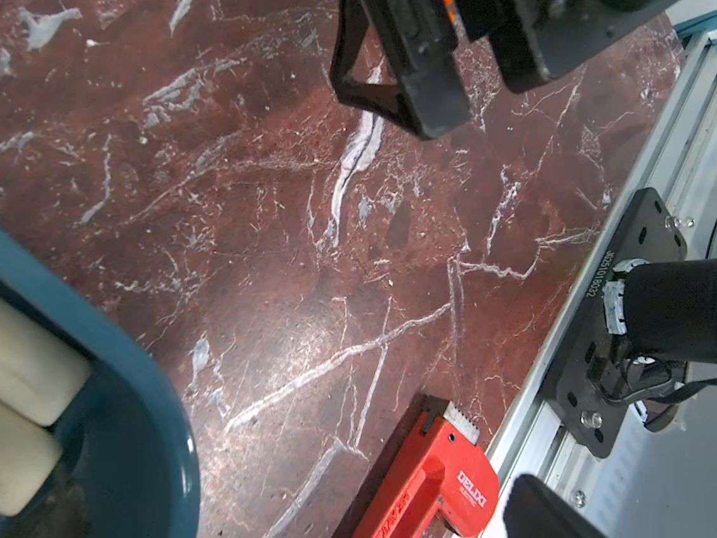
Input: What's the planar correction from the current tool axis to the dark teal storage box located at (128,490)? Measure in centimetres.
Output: left by 5.3, down by 3.5
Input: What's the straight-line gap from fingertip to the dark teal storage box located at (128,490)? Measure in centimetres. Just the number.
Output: 6.8
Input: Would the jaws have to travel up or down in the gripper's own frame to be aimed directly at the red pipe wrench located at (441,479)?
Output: down
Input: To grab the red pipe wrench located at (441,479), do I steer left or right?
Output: right
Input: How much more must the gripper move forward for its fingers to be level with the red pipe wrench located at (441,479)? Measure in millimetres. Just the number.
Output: 81
